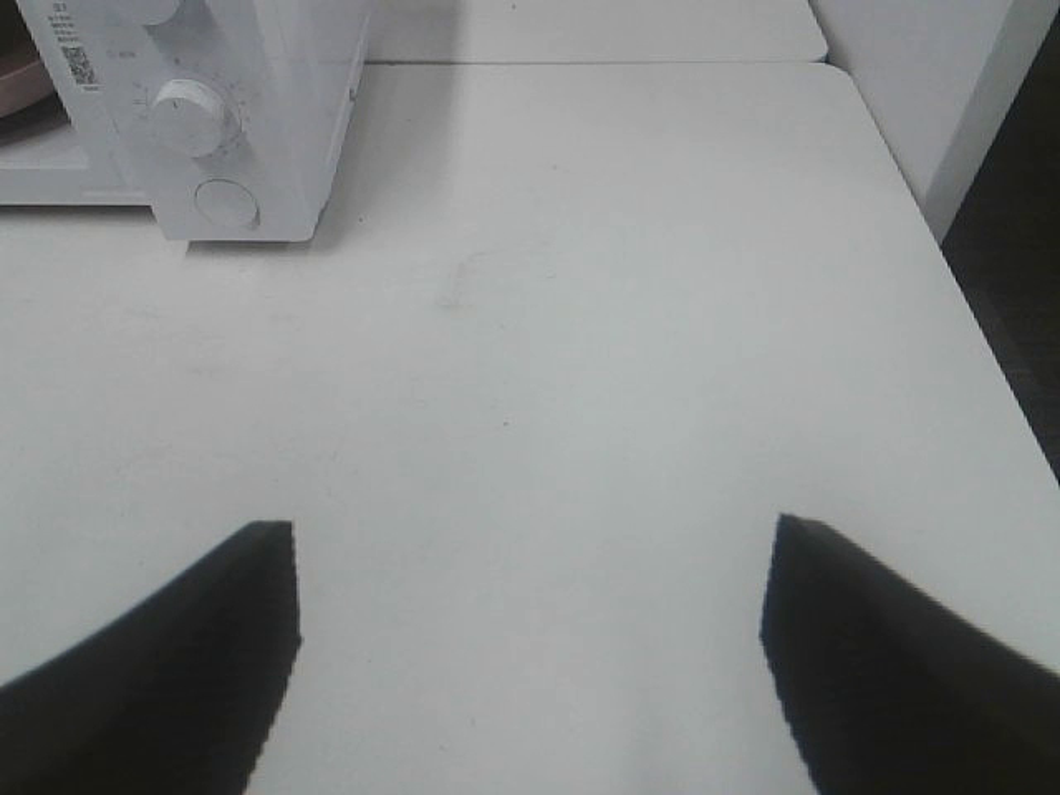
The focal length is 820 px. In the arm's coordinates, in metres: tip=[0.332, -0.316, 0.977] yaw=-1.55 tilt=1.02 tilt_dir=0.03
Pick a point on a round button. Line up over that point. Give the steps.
Round button: at (226, 202)
Where the gripper would land: below the picture
Error right in the picture ≈ -0.174 m
Error up in the picture ≈ 0.330 m
Picture right, in the arm's axes = (cos(yaw), sin(yaw)) = (cos(-1.55), sin(-1.55)) = (0.021, -1.000)
Picture up, in the arm's axes = (-sin(yaw), cos(yaw)) = (1.000, 0.021)
Move = error right * picture right + error up * picture up = -0.174 * (0.021, -1.000) + 0.330 * (1.000, 0.021) = (0.326, 0.181) m
Target = tip + move = (0.332, -0.316) + (0.326, 0.181) = (0.658, -0.135) m
Distance to move = sqrt(0.326^2 + 0.181^2) = 0.373 m
Already lined up (within 0.02 m)? 0.373 >= 0.02, so no
